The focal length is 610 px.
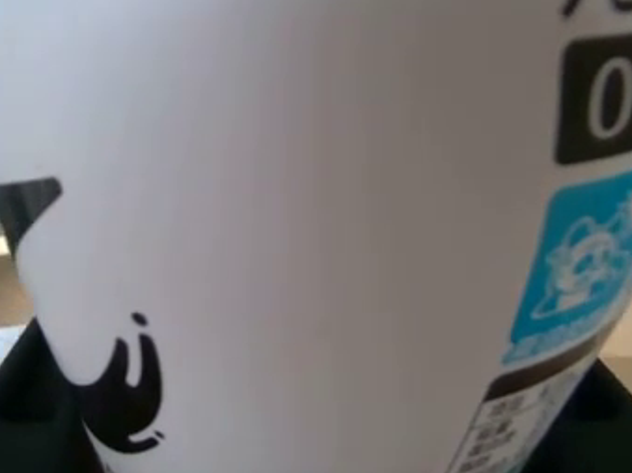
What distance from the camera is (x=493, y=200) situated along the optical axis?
0.051 meters

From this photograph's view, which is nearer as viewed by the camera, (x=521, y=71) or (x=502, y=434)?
(x=521, y=71)

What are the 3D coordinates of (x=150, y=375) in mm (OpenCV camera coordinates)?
(-17, 14, 60)

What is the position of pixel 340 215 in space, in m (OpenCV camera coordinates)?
(0.002, -0.002, 0.050)

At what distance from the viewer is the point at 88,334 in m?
0.061

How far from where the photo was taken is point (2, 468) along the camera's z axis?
0.068 metres

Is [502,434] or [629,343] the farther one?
[629,343]

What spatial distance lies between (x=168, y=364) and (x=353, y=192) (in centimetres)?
2.5

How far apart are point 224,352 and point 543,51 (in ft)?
0.118

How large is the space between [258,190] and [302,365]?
0.018 meters

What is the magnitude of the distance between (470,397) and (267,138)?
1.31 inches

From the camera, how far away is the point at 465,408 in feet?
0.206

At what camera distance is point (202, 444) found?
0.206 ft

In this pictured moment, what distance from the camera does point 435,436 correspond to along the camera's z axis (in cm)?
6.4

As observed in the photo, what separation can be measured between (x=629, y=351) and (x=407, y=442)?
47.2 cm

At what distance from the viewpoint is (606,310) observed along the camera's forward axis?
0.211 feet

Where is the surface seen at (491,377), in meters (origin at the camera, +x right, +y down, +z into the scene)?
(0.017, 0.014, 0.061)

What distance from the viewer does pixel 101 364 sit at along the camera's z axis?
0.062 m

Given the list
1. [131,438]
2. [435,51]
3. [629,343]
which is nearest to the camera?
[435,51]

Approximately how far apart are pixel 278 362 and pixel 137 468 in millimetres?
27

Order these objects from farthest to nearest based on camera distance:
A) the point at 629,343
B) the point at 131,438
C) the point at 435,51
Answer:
1. the point at 629,343
2. the point at 131,438
3. the point at 435,51

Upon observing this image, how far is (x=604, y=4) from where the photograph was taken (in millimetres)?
48
